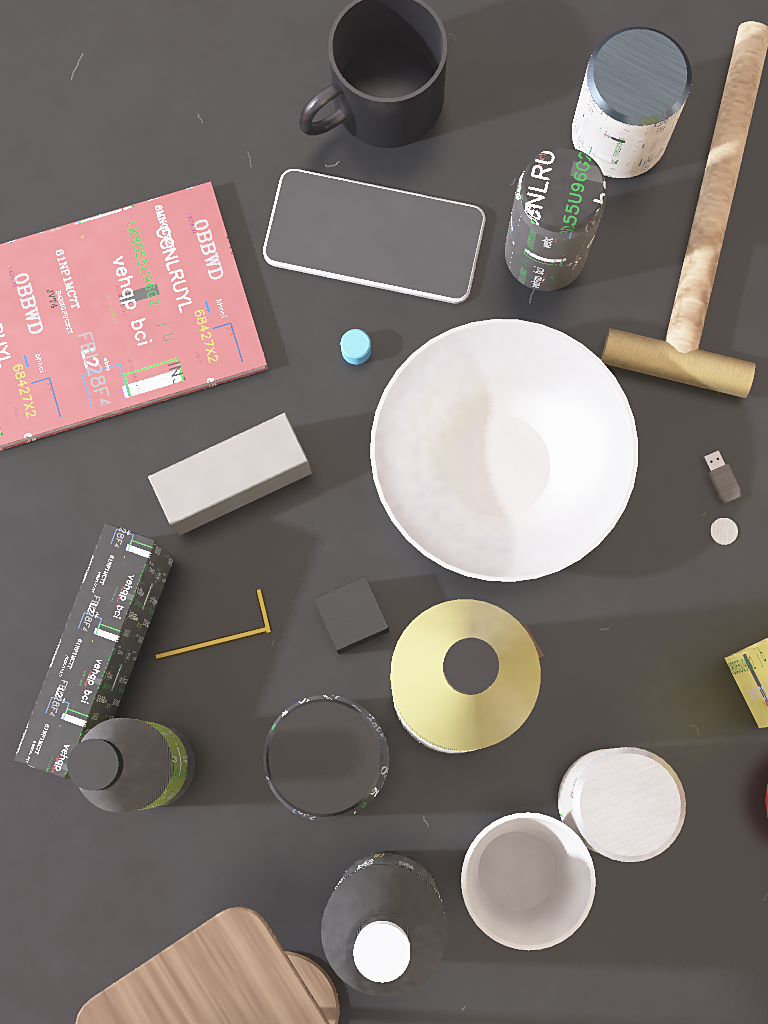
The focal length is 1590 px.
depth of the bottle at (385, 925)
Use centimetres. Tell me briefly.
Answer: Roughly 84.4 cm from the viewpoint.
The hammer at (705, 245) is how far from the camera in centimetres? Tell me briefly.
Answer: Around 118.8 cm.
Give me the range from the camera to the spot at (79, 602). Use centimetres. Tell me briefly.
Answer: Around 108.5 cm.
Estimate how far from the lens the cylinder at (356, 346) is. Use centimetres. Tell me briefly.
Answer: Approximately 118.4 cm.
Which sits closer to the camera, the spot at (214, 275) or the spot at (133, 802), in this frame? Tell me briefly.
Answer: Looks like the spot at (133, 802).
